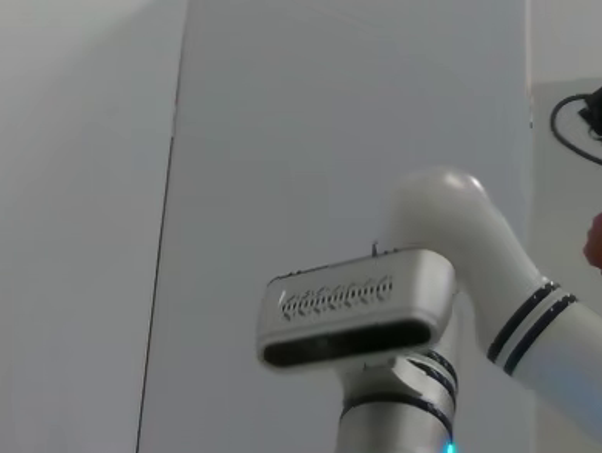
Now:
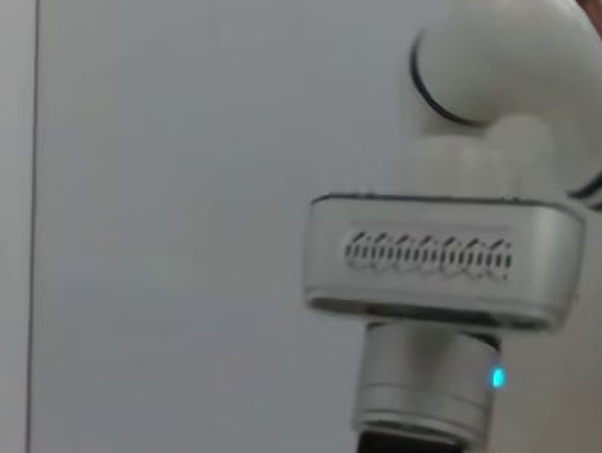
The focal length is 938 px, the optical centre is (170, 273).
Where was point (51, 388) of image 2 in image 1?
out of view
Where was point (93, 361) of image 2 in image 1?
out of view
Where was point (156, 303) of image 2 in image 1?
out of view
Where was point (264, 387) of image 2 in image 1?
out of view
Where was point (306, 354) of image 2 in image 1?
out of view
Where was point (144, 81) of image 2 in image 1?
[243, 378]
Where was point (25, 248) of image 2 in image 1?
out of view
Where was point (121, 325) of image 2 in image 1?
out of view
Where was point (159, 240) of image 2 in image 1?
out of view
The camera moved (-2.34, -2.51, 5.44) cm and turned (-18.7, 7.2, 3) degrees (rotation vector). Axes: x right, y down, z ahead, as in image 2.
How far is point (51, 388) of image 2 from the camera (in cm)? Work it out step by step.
In image 1: out of view, so can't triangulate
Depth by eye ≈ 90.8 cm
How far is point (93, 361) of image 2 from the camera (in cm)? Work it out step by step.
In image 1: out of view, so can't triangulate
Depth by eye ≈ 90.0 cm
